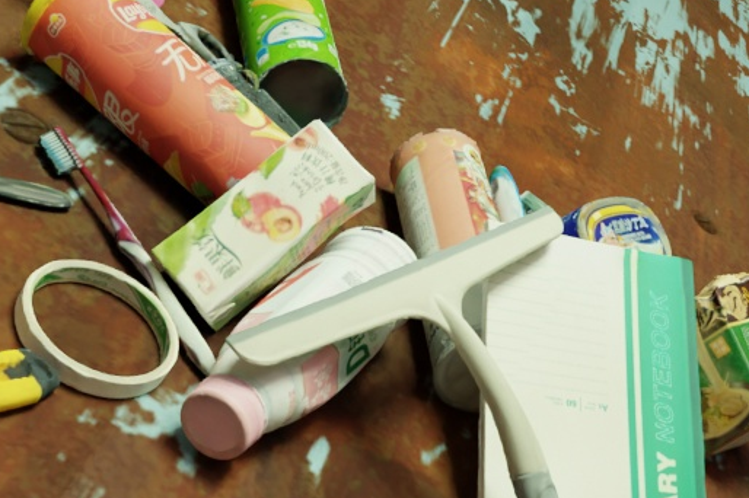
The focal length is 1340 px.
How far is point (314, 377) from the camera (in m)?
0.71
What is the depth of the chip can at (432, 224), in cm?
89.9
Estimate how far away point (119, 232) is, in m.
0.74
